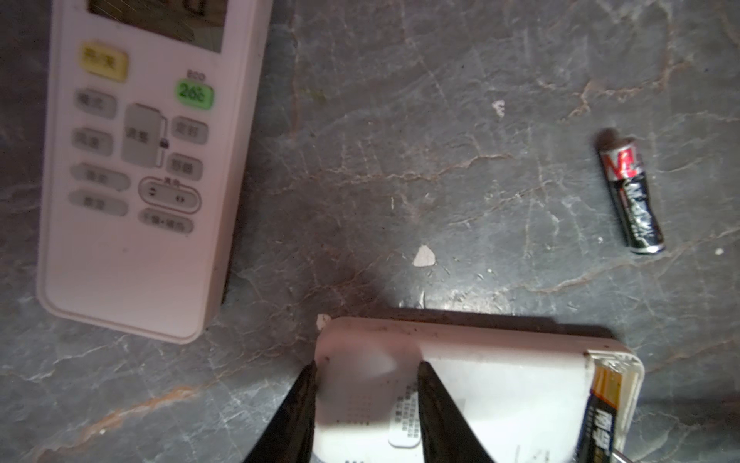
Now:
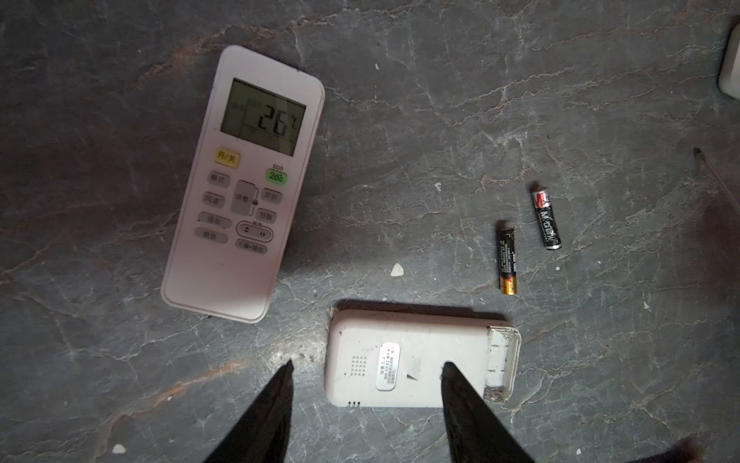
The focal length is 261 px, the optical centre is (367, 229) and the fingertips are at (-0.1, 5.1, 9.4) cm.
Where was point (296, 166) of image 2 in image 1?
[228, 73]
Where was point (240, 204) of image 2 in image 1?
[137, 147]
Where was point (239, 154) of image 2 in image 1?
[125, 54]
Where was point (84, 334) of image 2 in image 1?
out of view
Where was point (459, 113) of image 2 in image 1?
out of view
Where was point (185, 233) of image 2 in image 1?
[58, 201]
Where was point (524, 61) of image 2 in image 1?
out of view
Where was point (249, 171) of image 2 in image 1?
[148, 86]
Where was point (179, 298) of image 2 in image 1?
[70, 305]
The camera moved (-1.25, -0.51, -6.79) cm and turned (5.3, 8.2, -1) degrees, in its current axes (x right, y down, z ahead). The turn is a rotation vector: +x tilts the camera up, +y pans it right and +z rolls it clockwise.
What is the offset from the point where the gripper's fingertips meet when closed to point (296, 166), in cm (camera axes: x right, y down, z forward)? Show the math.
Match in image 1: (228, 73)
Lens distortion: small
Corrected for the turn = (228, 73) rotated by (-5.3, -8.2, 1) degrees = (188, 89)
Shift in x = 188 - 296 = -108 px
Pixels from centre = 188 - 367 = -179 px
Depth = (focal length × move right - pixels from centre × move ahead) / shift = (261 × (-1.25) - (-179) × (-6.79)) / (-108) = (-326.25 - 1215.41) / (-108) = -1541.66 / (-108) = 14.3 cm
Right of the camera ≈ -3.9 cm
Down from the camera ≈ -3.3 cm
From the fingertips = (right, down, depth) - fingertips = (-3.9, -3.3, 14.3) - (-0.1, 5.1, 9.4) = (-3.8, -8.4, 4.9) cm
Is that point where the fingertips would close? no
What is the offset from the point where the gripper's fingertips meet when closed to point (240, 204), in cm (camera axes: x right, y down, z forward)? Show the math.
Match in image 1: (137, 147)
Lens distortion: small
Corrected for the turn = (137, 147) rotated by (-5.3, -8.2, 1) degrees = (70, 158)
Shift in x = 70 - 240 = -170 px
Pixels from centre = 70 - 367 = -297 px
Depth = (focal length × move right - pixels from centre × move ahead) / shift = (261 × (-1.25) - (-297) × (-6.79)) / (-170) = (-326.25 - 2016.63) / (-170) = -2342.88 / (-170) = 13.8 cm
Right of the camera = (x - centre x) × depth / focal length = (240 - 367) × 13.8 / 261 = -6.7 cm
Down from the camera = (y - centre y) × depth / focal length = (204 - 229) × 13.8 / 261 = -1.3 cm
From the fingertips = (right, down, depth) - fingertips = (-6.7, -1.3, 13.8) - (-0.1, 5.1, 9.4) = (-6.6, -6.4, 4.4) cm
Is that point where the fingertips would close? no
